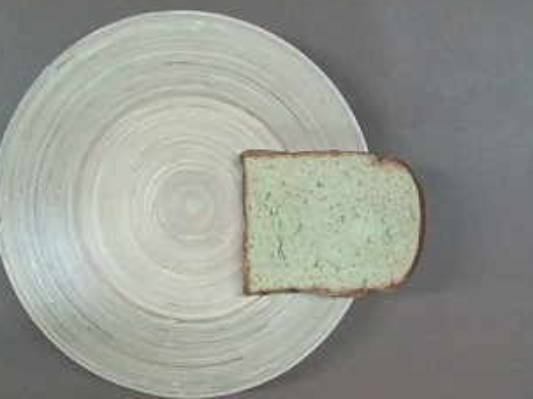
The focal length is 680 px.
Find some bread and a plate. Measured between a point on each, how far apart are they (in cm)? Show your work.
Bread: pixel (331, 217), depth ≈ 52.1 cm
Plate: pixel (116, 173), depth ≈ 56.0 cm
Offset in the image plane ≈ 17.9 cm
Depth offset = 56.0 − 52.1 = 3.9 cm
Distance = √(offset in the image plane² + depth offset²) = √(17.9² + 3.9²) = 18.3 cm
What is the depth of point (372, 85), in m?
0.560
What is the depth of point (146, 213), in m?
0.566
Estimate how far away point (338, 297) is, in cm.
53.8
